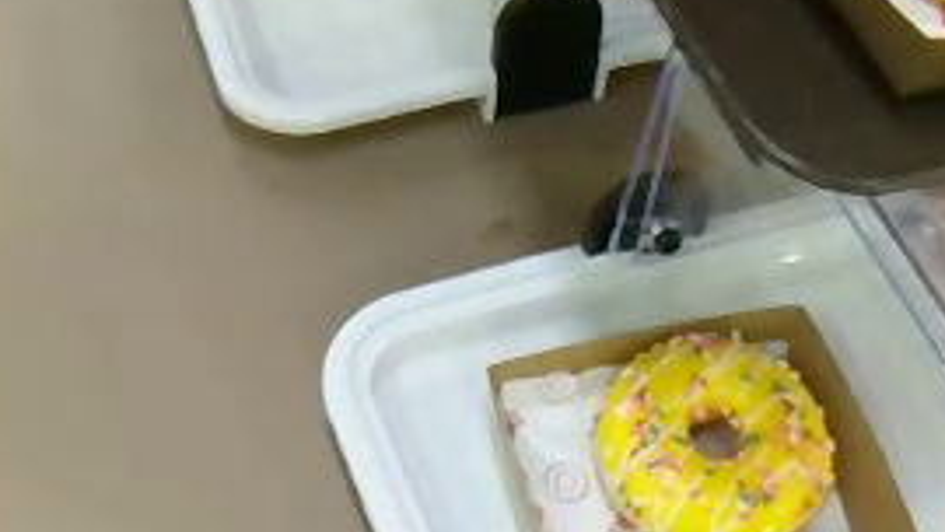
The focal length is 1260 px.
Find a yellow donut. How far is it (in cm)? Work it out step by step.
Pixel: (740, 502)
Edges: (596, 444), (831, 444)
Size in the image = 831 - 596 = 235 px
Physical size: about 9.3 cm
Depth = focal length * physical size / size in the image = 1260 * 9.3 / 235 = 49.9 cm
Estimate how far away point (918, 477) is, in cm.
53.7
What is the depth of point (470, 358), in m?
0.521
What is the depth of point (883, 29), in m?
0.355
